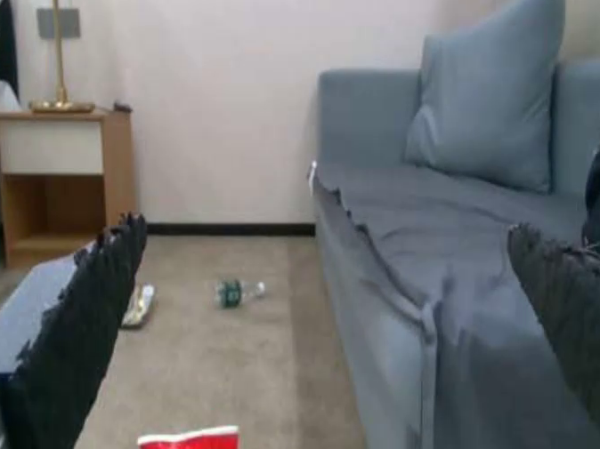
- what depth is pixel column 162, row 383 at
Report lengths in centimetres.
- 101.6 cm
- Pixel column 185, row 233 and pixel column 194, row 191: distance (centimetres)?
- 15.7 cm
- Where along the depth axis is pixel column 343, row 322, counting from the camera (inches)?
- 41.2 in
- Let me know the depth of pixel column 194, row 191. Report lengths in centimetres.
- 200.8 cm
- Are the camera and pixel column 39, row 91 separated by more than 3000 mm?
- no
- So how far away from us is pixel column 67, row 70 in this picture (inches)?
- 74.6 in
